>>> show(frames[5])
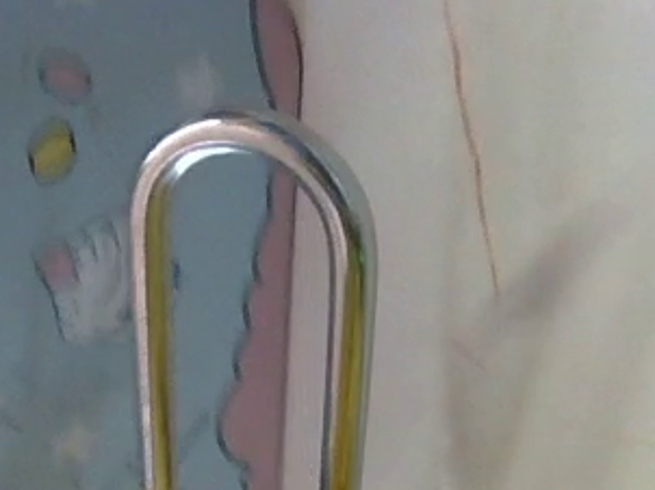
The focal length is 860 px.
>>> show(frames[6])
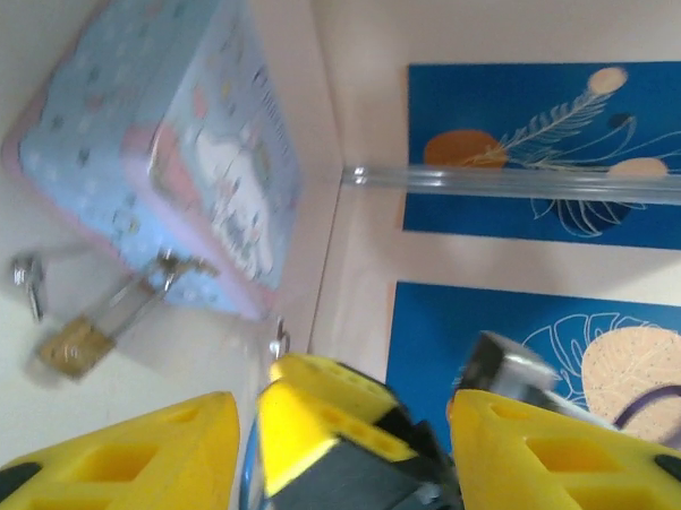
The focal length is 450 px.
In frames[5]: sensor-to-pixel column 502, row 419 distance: 9.9 centimetres
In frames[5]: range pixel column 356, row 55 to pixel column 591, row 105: 3.5 centimetres
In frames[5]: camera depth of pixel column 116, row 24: 9.8 centimetres
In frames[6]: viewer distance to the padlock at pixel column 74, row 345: 21.6 centimetres
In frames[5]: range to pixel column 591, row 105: 8.4 centimetres
